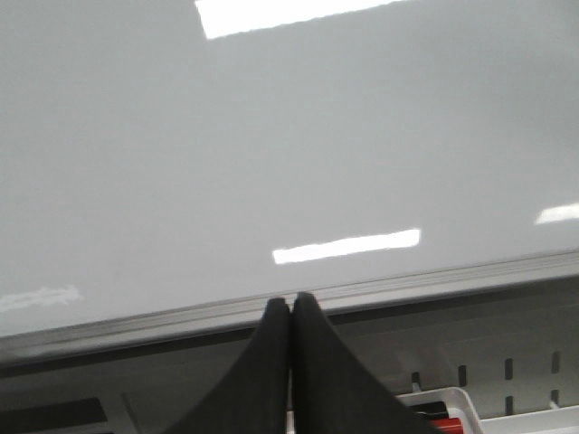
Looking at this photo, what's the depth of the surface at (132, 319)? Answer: 32.1 cm
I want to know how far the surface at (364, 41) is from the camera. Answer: 33.3 cm
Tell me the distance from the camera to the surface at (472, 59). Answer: 32.5 cm
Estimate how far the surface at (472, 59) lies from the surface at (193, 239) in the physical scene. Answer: 24.3 cm
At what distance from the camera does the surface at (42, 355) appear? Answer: 31.9 cm
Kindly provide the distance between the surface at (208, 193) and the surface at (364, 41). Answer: 16.3 cm
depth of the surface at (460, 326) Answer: 36.4 cm
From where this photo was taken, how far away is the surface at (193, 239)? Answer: 32.7 cm
